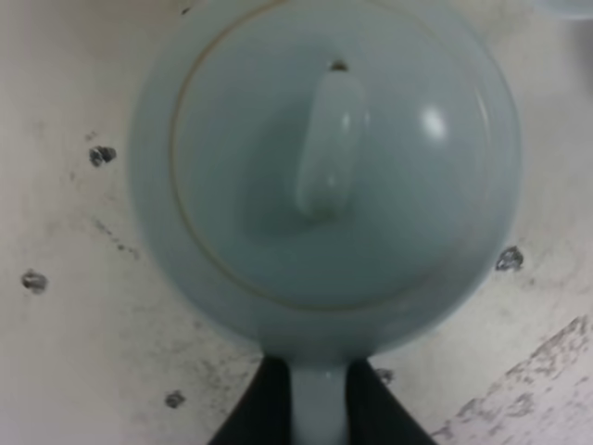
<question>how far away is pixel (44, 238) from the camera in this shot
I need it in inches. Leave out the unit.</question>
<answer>10</answer>
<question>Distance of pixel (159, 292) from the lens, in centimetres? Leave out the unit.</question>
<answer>24</answer>
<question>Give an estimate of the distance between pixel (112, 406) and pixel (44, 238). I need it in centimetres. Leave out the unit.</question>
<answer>8</answer>
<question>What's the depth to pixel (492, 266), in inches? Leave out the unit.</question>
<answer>9</answer>
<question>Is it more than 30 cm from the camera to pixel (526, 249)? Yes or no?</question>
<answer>no</answer>
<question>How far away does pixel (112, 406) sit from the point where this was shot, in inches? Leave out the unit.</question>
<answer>10</answer>
